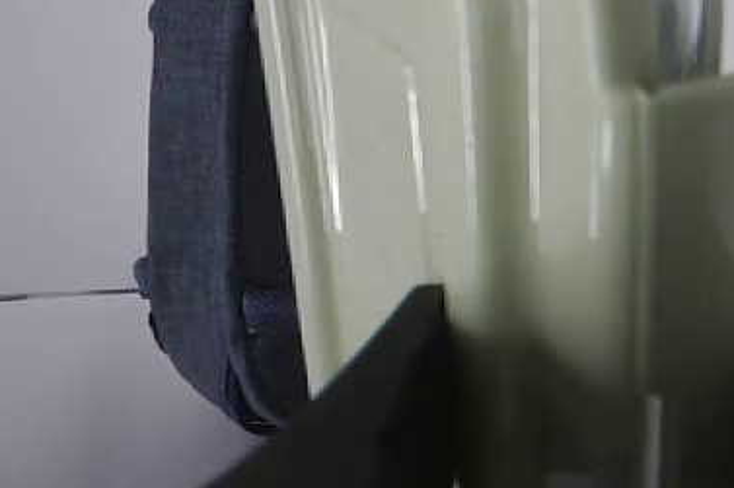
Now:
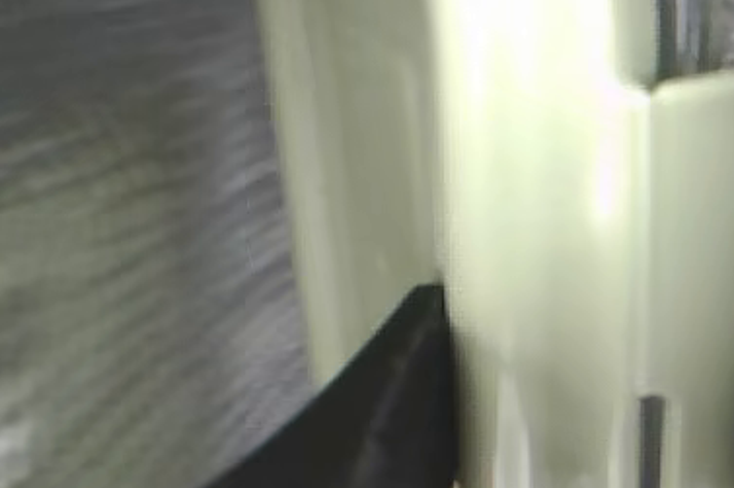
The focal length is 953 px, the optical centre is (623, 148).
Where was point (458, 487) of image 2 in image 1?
moved
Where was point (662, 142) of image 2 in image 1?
moved
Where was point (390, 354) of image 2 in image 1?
on the gripper
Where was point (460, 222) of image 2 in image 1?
moved
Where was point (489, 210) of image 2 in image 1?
moved
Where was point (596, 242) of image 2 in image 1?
moved
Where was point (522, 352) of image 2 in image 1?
moved
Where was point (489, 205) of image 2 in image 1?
moved
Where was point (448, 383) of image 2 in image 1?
on the gripper
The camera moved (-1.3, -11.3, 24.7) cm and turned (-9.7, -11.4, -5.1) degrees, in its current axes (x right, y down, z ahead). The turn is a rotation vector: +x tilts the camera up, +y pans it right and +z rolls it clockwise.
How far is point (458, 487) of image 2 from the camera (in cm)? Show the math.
Match in image 1: it moved, so can't triangulate
Depth by eye ~ 11.1 cm
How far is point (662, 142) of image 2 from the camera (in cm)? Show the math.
Match in image 1: it moved, so can't triangulate
Depth by eye ~ 8.8 cm
